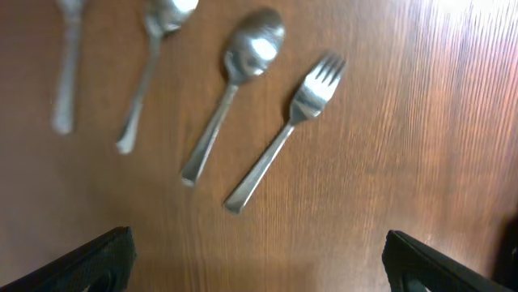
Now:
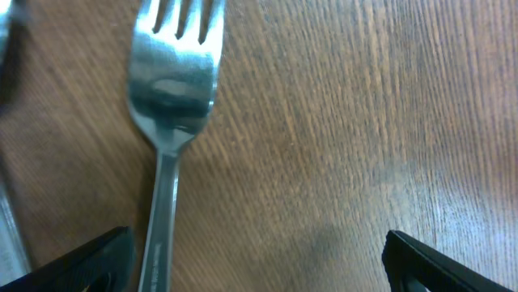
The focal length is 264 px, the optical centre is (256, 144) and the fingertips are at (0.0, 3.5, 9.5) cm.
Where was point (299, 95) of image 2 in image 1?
[350, 121]
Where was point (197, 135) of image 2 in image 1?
[306, 120]
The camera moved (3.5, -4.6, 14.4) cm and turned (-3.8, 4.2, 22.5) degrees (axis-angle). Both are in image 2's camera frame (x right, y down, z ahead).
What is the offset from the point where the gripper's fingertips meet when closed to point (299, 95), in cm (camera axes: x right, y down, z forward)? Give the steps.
In image 1: (350, 121)
Lens distortion: small
With the camera's turn undone = (350, 121) rotated by (3.8, -4.2, -22.5) degrees = (311, 74)
Parallax in y = 74 - 95 = -21 px
Pixels from centre = 74 - 144 = -70 px
Depth = (focal length * move down - pixels from centre * move ahead) / parallax = (264 * (-4.6) - (-70) * 14.4) / (-21) = (-1214.4 - (-1008)) / (-21) = -206.4 / (-21) = 9.8 cm
Right of the camera = (x - centre x) * depth / focal length = (299 - 256) * 9.8 / 264 = 1.6 cm
Down from the camera = (y - centre y) * depth / focal length = (95 - 144) * 9.8 / 264 = -1.8 cm
From the fingertips = (right, down, depth) - fingertips = (1.6, -1.8, 9.8) - (0.0, 3.5, 9.5) = (1.6, -5.3, 0.3) cm
Between the fingers? no
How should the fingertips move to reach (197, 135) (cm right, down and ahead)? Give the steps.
In image 1: (306, 120)
Lens distortion: small
With the camera's turn undone = (306, 120) rotated by (3.8, -4.2, -22.5) degrees = (271, 89)
Parallax in x = 271 - 197 = 74 px
Pixels from centre = 271 - 256 = 15 px
Depth = (focal length * move right - pixels from centre * move ahead) / parallax = (264 * 3.5 - 15 * 14.4) / 74 = (924 - 216) / 74 = 708 / 74 = 9.6 cm
Right of the camera = (x - centre x) * depth / focal length = (197 - 256) * 9.6 / 264 = -2.1 cm
Down from the camera = (y - centre y) * depth / focal length = (135 - 144) * 9.6 / 264 = -0.3 cm
From the fingertips = (right, down, depth) - fingertips = (-2.1, -0.3, 9.6) - (0.0, 3.5, 9.5) = (-2.1, -3.8, 0.1) cm
Between the fingers? no
